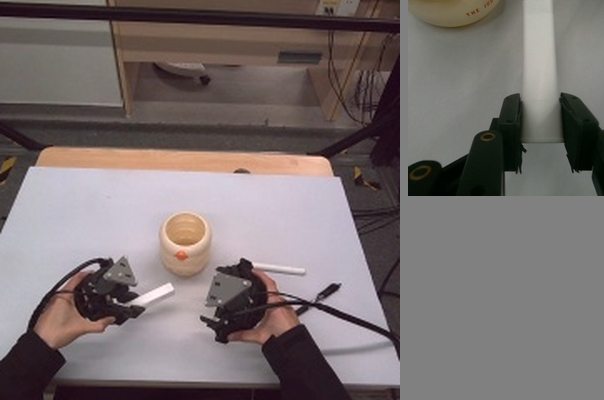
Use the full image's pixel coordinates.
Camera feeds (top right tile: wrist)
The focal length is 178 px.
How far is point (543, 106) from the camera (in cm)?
8.1
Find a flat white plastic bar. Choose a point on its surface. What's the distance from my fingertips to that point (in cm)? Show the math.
Where the fingertips would meet: at (537, 109), depth ≈ 11.4 cm
Flat white plastic bar: at (539, 73), depth ≈ 8.5 cm
Forward = object depth − fingertip depth = 8.5 − 11.4 = -2.9 cm
Right of the fingertips ≈ -0.1 cm
Down from the fingertips ≈ -1.9 cm
Distance = √(forward² + right² + down²) = √((-2.9)² + (-0.1)² + (-1.9)²) = 3.5 cm
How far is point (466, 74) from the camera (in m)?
0.162
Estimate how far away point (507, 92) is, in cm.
15.8
